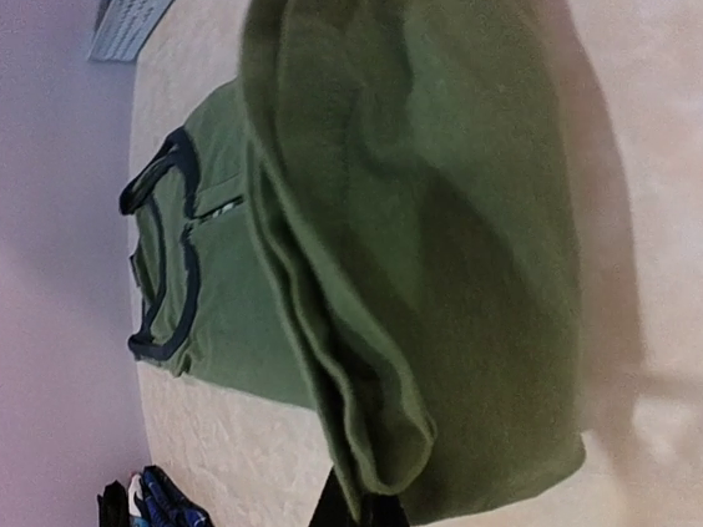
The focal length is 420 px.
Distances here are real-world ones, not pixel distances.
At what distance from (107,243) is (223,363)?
0.40 meters

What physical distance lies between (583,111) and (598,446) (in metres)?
0.13

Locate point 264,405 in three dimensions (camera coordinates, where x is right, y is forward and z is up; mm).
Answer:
(-66, 305, -108)

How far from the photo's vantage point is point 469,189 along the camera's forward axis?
0.15 metres

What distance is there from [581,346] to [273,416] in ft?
0.75

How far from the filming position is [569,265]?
5.59 inches

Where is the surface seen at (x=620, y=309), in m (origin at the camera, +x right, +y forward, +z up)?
(0.098, 0.133, -0.017)

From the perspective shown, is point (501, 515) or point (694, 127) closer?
point (694, 127)

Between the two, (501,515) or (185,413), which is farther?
(185,413)

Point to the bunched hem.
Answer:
[385,461]

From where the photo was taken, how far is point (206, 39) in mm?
385

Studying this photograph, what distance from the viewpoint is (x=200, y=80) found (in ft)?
1.28

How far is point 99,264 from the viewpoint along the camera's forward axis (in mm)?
580

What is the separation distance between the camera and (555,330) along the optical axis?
13.9 centimetres

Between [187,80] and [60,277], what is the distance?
0.36 metres

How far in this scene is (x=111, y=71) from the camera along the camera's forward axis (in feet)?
1.96

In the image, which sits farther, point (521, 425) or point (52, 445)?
point (52, 445)

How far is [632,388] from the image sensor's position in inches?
5.05
